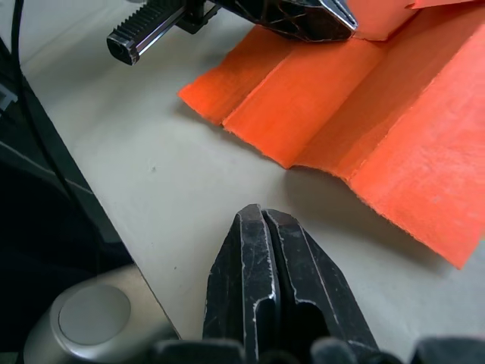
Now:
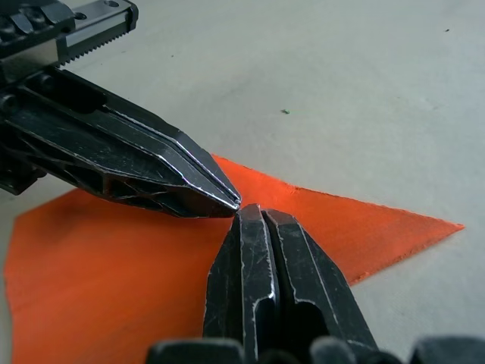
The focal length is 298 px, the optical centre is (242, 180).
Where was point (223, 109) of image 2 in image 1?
out of view
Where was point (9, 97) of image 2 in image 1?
out of view
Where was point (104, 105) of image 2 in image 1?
out of view
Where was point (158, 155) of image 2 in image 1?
out of view
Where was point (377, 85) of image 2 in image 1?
out of view
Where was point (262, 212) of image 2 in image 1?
on the gripper
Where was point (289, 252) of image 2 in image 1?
on the gripper
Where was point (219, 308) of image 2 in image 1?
on the gripper
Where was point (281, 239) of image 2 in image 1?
on the gripper
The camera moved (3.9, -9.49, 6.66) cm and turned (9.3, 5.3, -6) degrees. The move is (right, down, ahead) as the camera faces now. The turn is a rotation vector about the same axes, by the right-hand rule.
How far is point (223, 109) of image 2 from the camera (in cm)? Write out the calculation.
Same point in image 1: out of view, so can't triangulate
Depth by eye ≈ 15.9 cm
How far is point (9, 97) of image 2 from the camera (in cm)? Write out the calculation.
Same point in image 1: out of view, so can't triangulate
Depth by eye ≈ 8.9 cm
